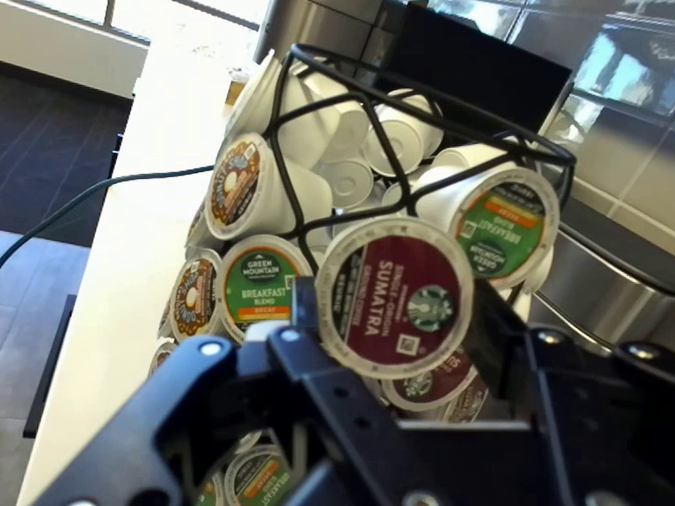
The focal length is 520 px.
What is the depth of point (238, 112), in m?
0.252
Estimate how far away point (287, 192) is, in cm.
21.9
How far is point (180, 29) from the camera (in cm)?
367.3
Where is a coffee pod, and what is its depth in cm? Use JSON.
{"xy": [394, 299], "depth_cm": 15.4}
